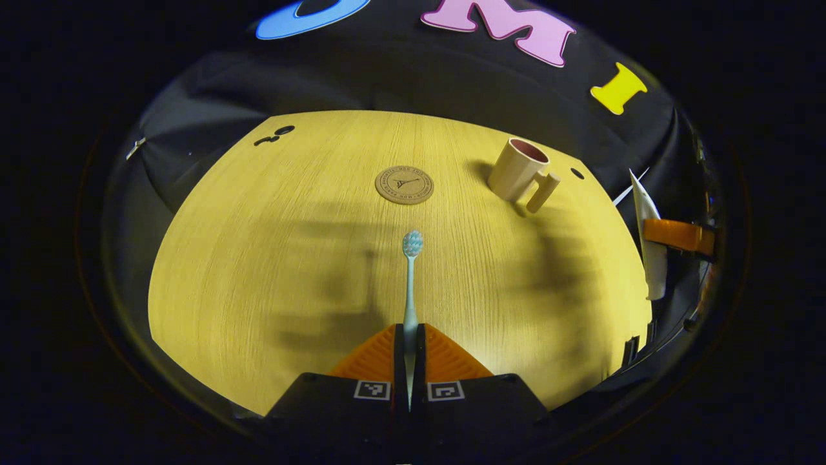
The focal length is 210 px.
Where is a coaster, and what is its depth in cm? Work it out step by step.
Pixel: (404, 185)
Edge pixels: (375, 185), (433, 185)
Size in pixels = 433 − 375 = 58 px
Actual size ≈ 8.8 cm
Depth = focal length × actual size / size in pixels = 210 × 8.8 / 58 = 31.9 cm
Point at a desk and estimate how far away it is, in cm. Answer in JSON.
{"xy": [257, 259], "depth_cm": 19.5}
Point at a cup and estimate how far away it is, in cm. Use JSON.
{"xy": [516, 170], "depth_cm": 27.7}
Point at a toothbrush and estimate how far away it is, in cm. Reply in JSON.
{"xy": [410, 278], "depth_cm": 15.1}
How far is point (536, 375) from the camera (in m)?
0.158
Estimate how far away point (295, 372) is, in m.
0.135
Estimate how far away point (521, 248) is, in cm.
26.7
